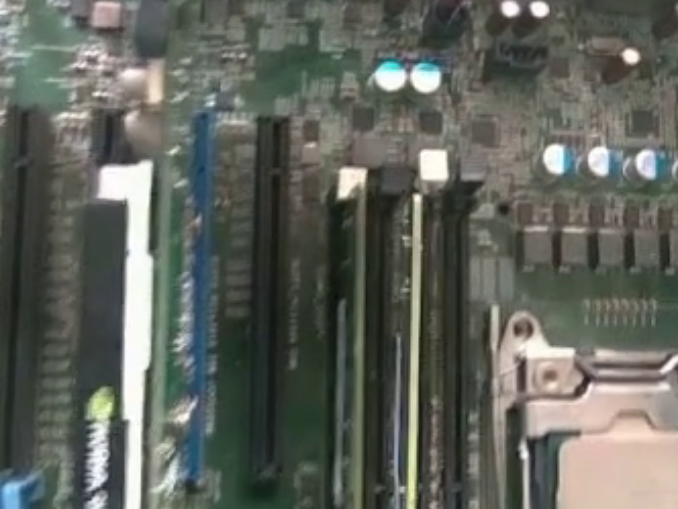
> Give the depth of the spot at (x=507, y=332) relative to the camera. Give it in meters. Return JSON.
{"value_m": 0.215}
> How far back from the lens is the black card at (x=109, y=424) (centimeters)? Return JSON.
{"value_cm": 13.5}
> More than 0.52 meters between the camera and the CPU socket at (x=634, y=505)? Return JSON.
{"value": false}
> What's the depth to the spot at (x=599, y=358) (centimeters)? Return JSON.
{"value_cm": 21.4}
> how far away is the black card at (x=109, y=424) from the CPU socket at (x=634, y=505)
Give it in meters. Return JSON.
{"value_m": 0.142}
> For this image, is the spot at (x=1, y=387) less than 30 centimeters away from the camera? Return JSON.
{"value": true}
